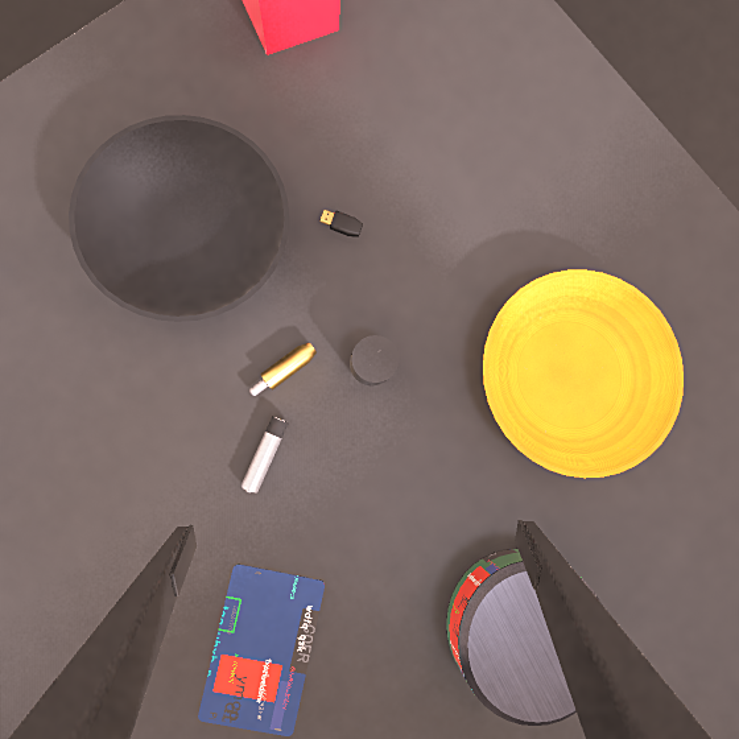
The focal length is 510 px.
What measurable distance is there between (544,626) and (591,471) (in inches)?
3.50

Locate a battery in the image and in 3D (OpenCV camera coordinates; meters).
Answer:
(264, 454), at (-0.060, 0.049, 0.293)

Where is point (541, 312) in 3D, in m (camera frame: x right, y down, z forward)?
(0.108, -0.036, 0.320)

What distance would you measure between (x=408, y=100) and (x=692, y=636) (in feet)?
1.26

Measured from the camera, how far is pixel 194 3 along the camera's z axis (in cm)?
32.9

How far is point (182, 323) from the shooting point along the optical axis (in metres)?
0.31

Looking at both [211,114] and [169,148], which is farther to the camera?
[211,114]

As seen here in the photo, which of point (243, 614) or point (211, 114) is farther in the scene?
point (211, 114)

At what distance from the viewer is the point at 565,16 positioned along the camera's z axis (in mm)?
352

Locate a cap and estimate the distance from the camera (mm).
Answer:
[374,360], 290 mm

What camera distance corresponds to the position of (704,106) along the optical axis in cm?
126.8

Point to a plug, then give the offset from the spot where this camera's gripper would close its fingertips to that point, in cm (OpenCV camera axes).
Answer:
[284,368], offset (-4.6, -4.5, 15.8)

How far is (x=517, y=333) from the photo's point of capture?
12.49 inches

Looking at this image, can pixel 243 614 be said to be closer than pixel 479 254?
Yes

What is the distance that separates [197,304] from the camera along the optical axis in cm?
29.5

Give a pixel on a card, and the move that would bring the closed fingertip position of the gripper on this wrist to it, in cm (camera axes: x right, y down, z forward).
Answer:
(261, 651), offset (-5.8, 11.6, 15.1)

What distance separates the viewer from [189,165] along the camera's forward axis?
0.31 metres

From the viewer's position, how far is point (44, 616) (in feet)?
0.93

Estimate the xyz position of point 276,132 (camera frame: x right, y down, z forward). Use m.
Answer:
(-0.059, -0.151, 0.325)

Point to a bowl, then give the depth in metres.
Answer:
[583,374], 0.322 metres

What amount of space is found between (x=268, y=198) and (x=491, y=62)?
0.18 m

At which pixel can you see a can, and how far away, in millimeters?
[507,643], 270 millimeters

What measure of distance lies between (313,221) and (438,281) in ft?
0.29
